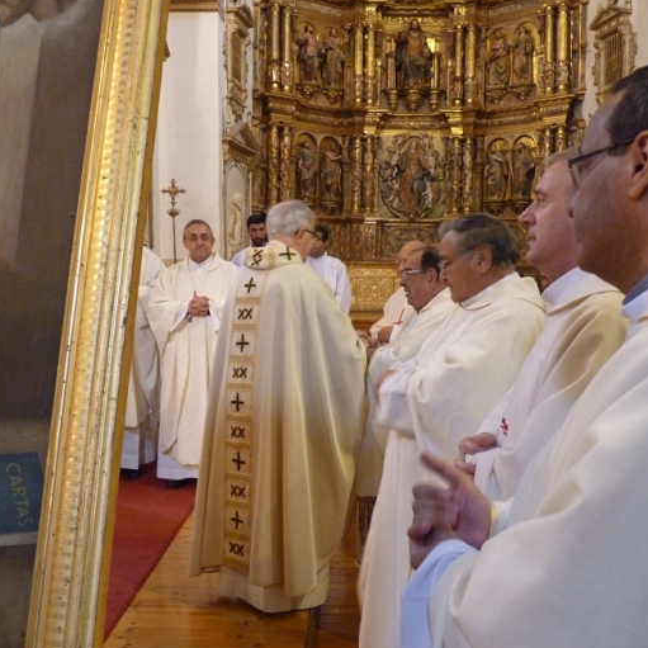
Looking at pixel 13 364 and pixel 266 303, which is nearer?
pixel 13 364

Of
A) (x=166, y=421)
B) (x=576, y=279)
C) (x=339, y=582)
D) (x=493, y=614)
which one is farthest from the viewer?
(x=166, y=421)

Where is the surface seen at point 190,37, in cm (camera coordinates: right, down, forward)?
(-170, -367, 1025)

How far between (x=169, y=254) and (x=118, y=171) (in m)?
8.33

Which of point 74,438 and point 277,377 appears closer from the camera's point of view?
point 74,438

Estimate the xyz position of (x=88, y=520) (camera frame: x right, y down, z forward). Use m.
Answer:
(-0.46, 0.39, 1.55)

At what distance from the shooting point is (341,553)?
17.7 feet

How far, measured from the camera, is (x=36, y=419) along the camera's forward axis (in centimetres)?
168

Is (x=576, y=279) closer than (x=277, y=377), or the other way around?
(x=576, y=279)

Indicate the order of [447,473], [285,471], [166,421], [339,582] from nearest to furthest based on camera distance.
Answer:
[447,473] < [285,471] < [339,582] < [166,421]

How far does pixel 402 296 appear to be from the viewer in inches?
269

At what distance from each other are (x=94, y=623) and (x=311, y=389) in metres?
2.37

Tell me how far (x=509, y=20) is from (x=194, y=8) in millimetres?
6999

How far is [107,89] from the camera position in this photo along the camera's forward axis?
1713 millimetres

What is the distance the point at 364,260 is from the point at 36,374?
12437 millimetres

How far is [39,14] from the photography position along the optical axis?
5.97 ft

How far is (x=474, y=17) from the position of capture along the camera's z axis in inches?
585

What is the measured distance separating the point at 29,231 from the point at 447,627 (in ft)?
3.99

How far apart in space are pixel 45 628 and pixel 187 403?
481 cm

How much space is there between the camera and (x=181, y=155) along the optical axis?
1027 cm

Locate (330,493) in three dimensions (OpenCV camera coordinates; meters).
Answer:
(0.03, 0.83, 3.85)

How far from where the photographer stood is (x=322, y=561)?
3.78 m

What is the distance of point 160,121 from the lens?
1020 centimetres
